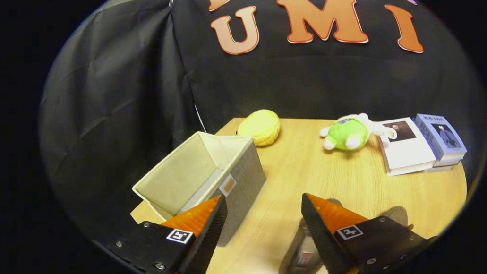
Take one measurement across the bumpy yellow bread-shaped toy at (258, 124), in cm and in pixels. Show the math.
Actual size ≈ 13.3 cm
Endpoints: (246, 117), (277, 136)
Size in pixels = sqrt((277 - 246)^2 + (136 - 117)^2) = 36 px
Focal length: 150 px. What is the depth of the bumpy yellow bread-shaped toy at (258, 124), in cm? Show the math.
Depth = focal length * actual size / size in pixels = 150 * 13.3 / 36 = 55.4 cm
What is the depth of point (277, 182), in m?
0.394
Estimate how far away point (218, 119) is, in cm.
101.5
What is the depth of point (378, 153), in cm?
37.8
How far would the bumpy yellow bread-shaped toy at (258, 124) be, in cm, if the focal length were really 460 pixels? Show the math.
Depth = focal length * actual size / size in pixels = 460 * 13.3 / 36 = 169.9 cm
